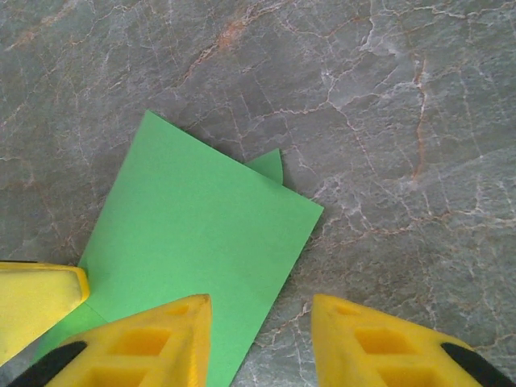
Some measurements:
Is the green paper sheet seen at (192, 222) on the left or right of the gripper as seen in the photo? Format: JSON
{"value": "left"}
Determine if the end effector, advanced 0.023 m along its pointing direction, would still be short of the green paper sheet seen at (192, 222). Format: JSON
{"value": true}
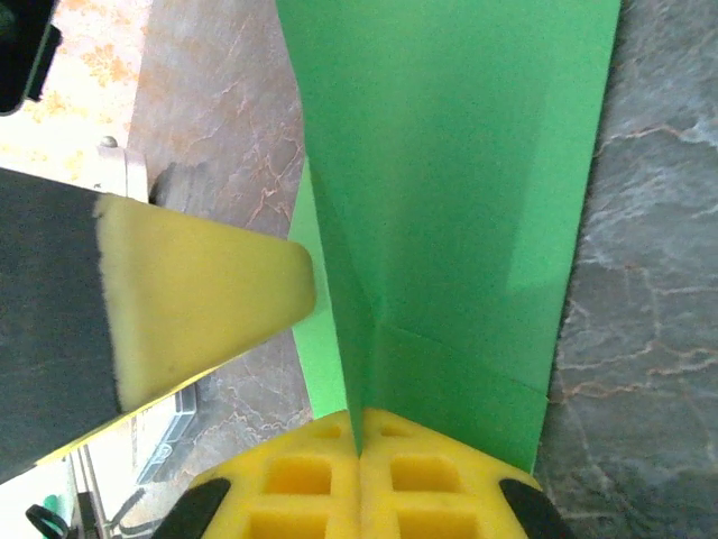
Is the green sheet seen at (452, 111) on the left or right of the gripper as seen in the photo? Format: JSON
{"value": "right"}
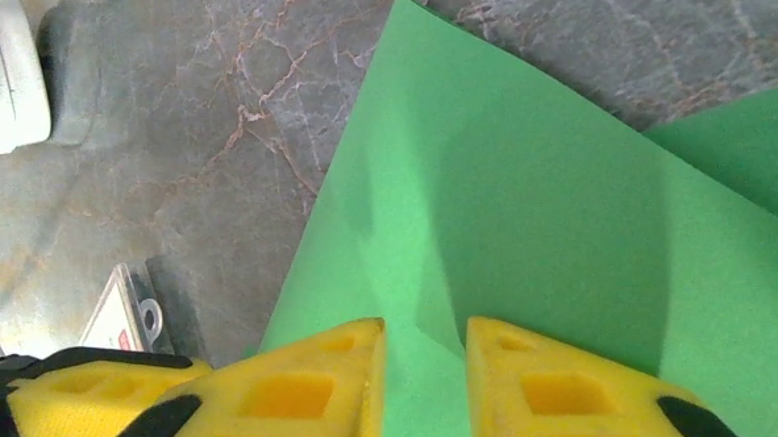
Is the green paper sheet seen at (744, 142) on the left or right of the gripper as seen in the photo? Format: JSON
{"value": "right"}
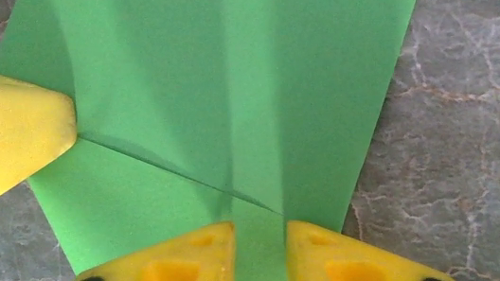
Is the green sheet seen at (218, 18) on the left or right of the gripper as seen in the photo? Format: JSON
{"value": "left"}
